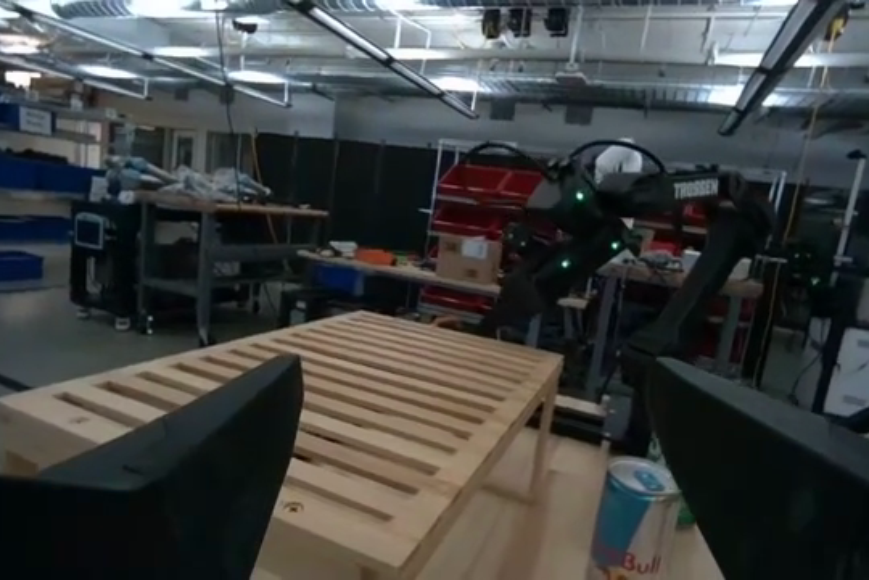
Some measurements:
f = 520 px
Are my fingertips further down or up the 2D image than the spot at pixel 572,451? up
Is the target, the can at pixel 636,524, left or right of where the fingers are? right
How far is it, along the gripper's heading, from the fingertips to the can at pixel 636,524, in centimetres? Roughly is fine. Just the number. 19
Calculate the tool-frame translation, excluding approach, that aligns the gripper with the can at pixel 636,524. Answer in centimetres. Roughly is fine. 13 right, 22 down
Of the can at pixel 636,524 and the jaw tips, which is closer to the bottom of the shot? the can at pixel 636,524
